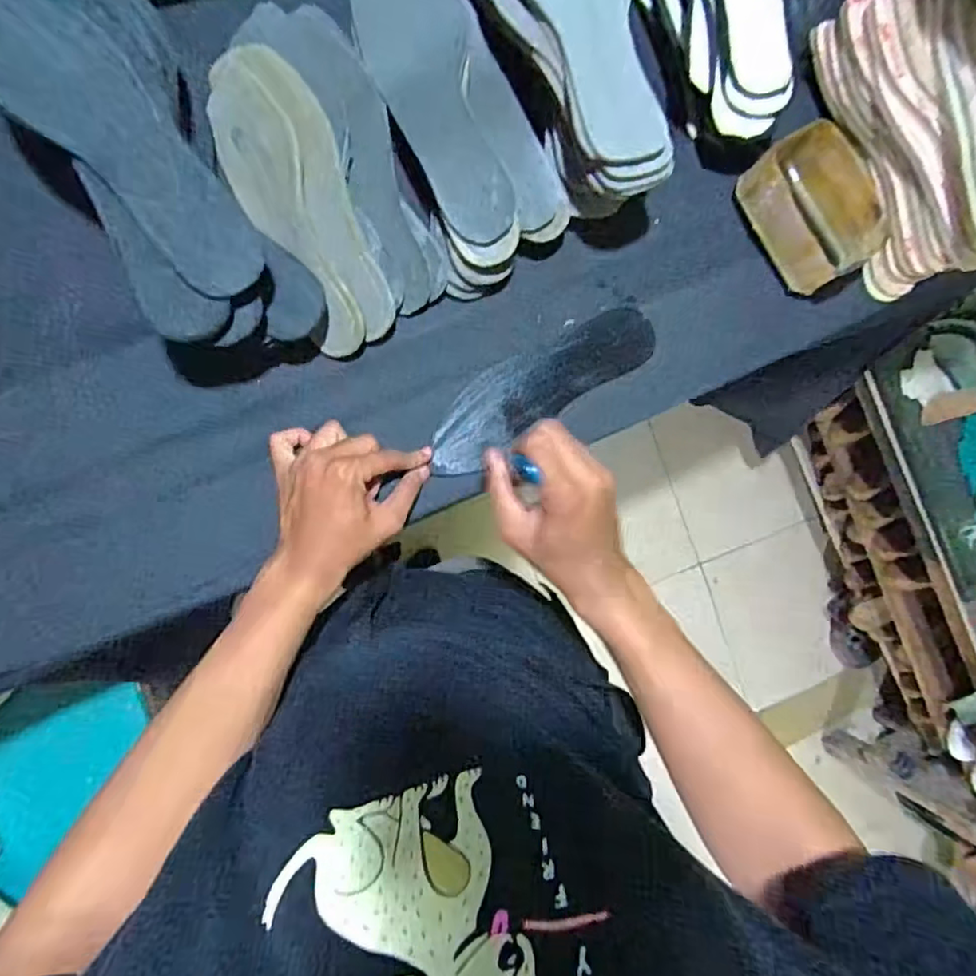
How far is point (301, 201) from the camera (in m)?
0.466
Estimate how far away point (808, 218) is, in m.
0.501
